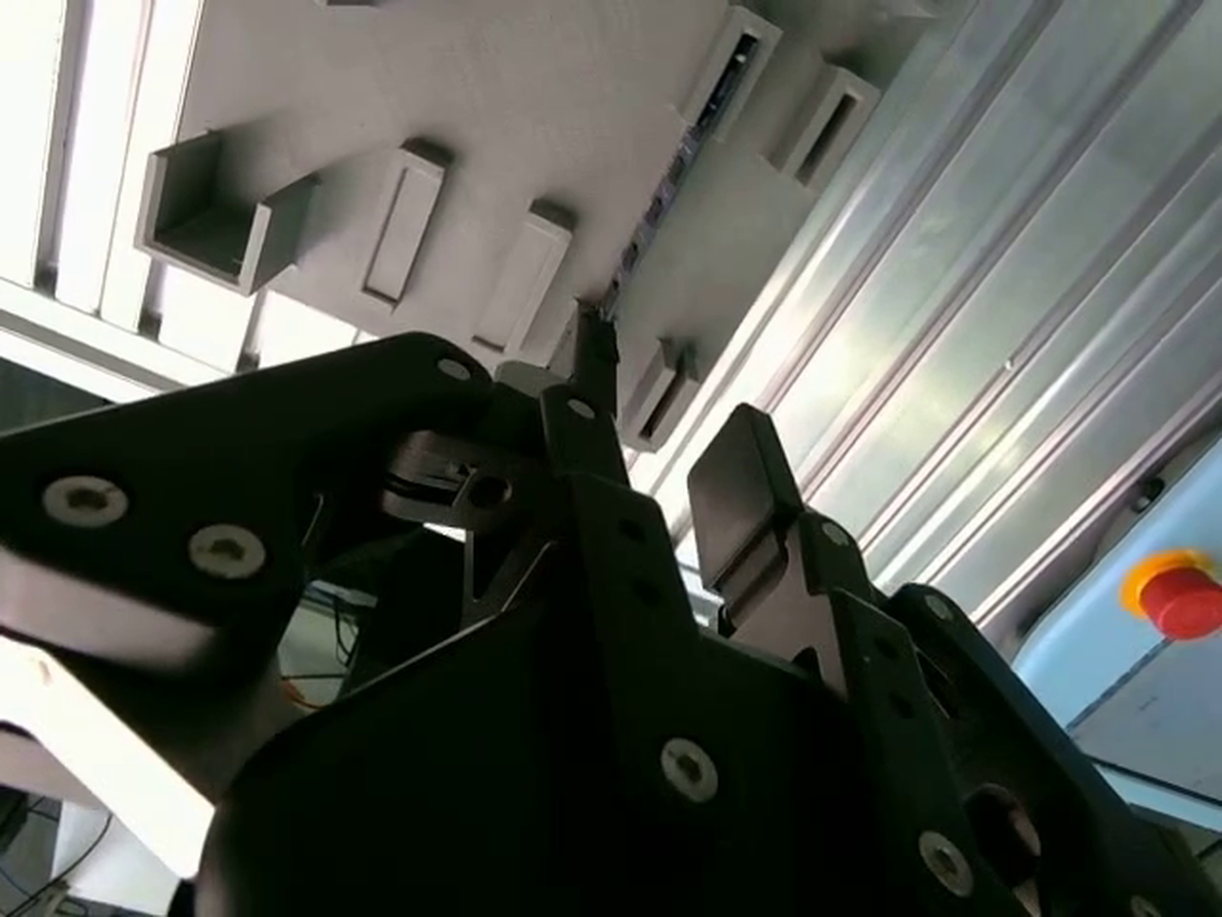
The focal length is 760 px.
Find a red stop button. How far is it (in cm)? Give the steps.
Pixel: (1180, 595)
Endpoints: (1170, 551), (1170, 639)
Span in the image = 639 − 551 = 88 px
Real span ≈ 3.5 cm
Distance = focal length × real span ÷ span in the image = 760 × 3.5 ÷ 88 = 30.2 cm
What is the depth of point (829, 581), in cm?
11.3
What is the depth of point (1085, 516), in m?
0.338
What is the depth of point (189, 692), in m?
0.068
